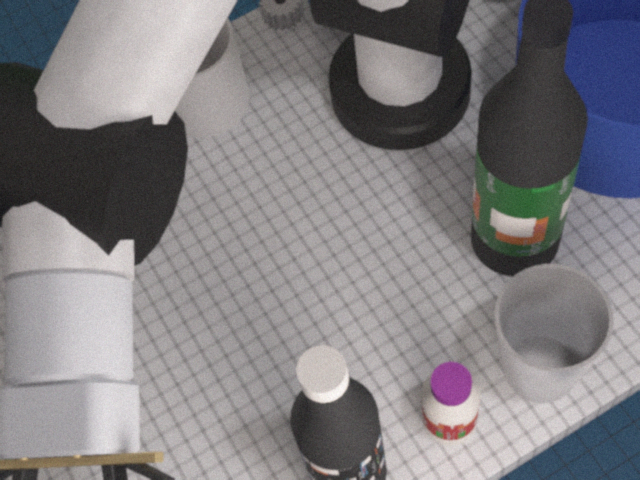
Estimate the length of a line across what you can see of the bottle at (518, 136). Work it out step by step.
Actual size ≈ 7.3 cm
Edge pixels: (477, 134), (583, 141)
Apparent size = √((583 − 477)² + (141 − 134)²) = 106 px
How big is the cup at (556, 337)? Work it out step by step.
Actual size ≈ 8.2 cm
Edge pixels: (500, 292), (590, 365)
Apparent size = √((590 − 500)² + (365 − 292)²) = 116 px
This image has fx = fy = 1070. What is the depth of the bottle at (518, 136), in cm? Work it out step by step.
Depth = focal length × actual size / apparent size = 1070 × 7.3 / 106 = 73.7 cm
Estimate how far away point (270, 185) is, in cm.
96.7
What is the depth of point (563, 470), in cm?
167.8
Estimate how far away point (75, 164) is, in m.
0.589
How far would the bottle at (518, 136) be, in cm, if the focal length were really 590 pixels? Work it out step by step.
Depth = focal length × actual size / apparent size = 590 × 7.3 / 106 = 40.6 cm
